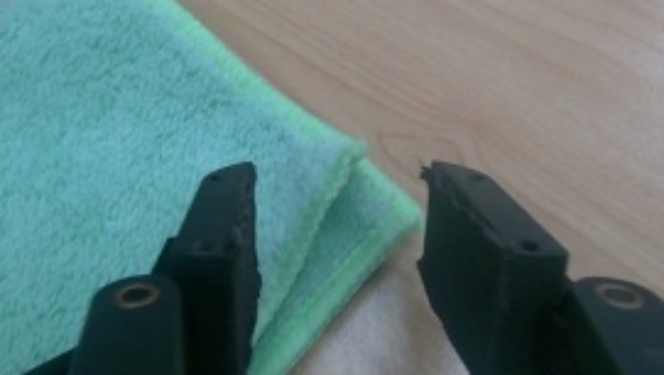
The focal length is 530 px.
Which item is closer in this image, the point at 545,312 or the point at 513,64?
the point at 545,312

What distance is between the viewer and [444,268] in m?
0.09

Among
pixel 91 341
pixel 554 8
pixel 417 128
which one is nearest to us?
pixel 91 341

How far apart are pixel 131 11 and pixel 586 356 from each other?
4.77 inches

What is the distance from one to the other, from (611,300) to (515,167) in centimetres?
7.6

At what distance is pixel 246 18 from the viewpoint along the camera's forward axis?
16.5 centimetres

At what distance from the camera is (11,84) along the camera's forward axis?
4.56 inches

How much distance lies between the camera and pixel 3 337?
3.65 inches

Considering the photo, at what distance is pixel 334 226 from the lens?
0.345 ft

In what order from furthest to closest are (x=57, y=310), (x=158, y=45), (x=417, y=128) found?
1. (x=417, y=128)
2. (x=158, y=45)
3. (x=57, y=310)

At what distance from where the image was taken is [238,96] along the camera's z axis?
11.7 cm

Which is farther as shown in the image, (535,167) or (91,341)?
(535,167)

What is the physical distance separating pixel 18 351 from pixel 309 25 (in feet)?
0.39

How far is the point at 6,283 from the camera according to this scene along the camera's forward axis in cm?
9.7

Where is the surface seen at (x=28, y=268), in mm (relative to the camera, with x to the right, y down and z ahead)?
(-58, 16, 98)

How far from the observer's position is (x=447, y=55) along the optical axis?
15.9 centimetres

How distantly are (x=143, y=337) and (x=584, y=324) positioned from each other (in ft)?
0.17

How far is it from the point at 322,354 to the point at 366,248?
31 millimetres

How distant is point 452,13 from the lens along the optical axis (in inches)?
6.53

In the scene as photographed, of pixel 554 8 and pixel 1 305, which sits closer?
pixel 1 305

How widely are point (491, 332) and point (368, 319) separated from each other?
0.05 m

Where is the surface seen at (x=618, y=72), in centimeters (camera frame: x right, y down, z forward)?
(8.1, -3.3, 15.6)

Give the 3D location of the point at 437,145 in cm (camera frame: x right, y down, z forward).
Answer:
(2.8, -1.1, 14.5)
